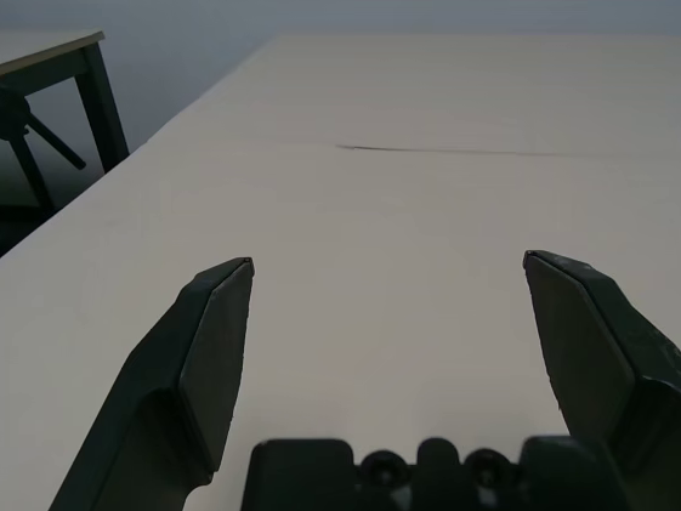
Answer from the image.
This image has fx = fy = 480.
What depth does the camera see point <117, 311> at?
It's 25.5 cm away.
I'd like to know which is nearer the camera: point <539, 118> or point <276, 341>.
That's point <276, 341>.
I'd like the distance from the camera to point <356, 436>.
Somewhere near 18.7 cm.
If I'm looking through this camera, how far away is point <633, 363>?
Depth: 7.5 cm.
